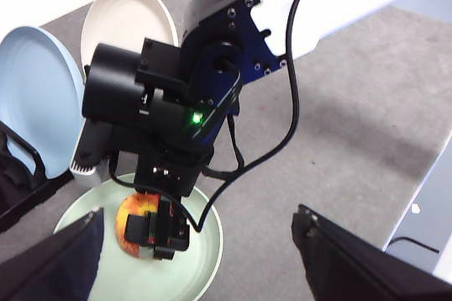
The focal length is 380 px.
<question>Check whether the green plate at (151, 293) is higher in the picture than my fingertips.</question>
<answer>No.</answer>
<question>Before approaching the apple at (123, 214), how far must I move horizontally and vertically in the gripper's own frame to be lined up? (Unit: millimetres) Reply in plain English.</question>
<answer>The sideways and vertical offset from the gripper's axis to the apple at (123, 214) is 89 millimetres to the left and 158 millimetres down.</answer>
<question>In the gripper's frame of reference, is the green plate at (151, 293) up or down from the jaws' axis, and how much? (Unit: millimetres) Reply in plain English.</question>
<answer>The up/down move of the end effector in its own frame that lines it up with the green plate at (151, 293) is 229 millimetres down.</answer>
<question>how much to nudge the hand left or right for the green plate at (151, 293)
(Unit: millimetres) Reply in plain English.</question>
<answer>The left-right offset of the green plate at (151, 293) with respect to the end effector is 54 millimetres to the left.</answer>
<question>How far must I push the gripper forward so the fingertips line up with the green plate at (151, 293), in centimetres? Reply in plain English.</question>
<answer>The axial distance from the jaws to the green plate at (151, 293) is 22.7 centimetres.</answer>
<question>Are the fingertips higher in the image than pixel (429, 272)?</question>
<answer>Yes.</answer>
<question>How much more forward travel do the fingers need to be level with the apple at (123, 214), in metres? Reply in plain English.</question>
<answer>Ignoring sideways offset, the apple at (123, 214) is ahead of the fingertips along the tool axis by 0.272 metres.</answer>
